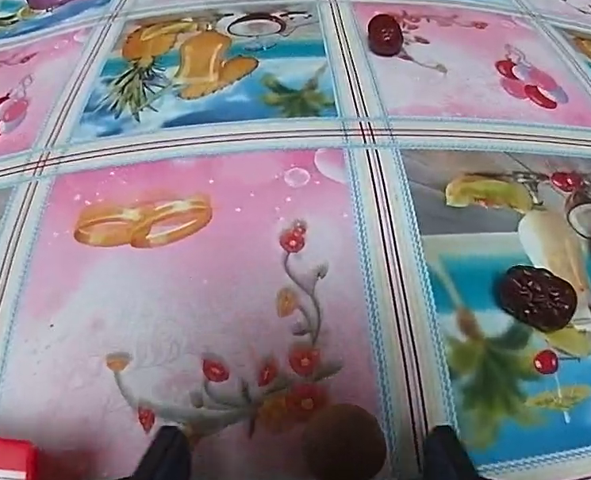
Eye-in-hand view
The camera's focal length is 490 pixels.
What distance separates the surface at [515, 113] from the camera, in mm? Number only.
215
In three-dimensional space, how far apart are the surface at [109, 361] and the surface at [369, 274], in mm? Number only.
88
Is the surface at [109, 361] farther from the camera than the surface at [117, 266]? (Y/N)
N
